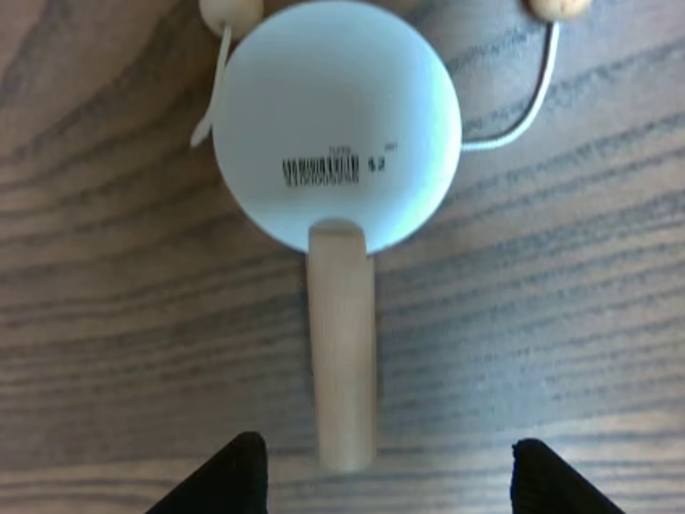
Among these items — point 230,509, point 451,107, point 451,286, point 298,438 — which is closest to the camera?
point 230,509

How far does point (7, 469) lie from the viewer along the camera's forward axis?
0.530ft

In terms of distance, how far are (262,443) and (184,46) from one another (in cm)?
8.1

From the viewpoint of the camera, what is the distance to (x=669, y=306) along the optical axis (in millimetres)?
120

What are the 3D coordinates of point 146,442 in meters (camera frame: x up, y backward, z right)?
(-0.053, -0.153, -0.055)

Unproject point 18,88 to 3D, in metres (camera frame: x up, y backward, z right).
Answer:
(0.036, -0.120, -0.069)

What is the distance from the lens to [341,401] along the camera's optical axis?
0.394 feet

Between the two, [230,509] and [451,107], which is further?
[451,107]

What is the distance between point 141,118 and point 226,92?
25 mm

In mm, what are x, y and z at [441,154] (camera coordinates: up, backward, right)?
(20, -104, 20)

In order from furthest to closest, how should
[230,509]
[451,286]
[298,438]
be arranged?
[298,438] → [451,286] → [230,509]

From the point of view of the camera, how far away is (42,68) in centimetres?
11.8

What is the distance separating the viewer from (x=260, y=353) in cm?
13.8

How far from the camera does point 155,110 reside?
11.9 cm

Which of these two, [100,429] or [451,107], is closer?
[451,107]

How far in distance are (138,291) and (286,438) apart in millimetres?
56

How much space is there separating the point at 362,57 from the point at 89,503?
152mm

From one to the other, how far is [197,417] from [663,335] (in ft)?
0.41

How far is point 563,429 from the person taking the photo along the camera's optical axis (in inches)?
5.35

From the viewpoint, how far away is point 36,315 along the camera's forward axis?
14.1 cm

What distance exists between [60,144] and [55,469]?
97 millimetres

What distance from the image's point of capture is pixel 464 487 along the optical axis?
147 millimetres

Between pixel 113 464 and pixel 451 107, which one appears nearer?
pixel 451 107
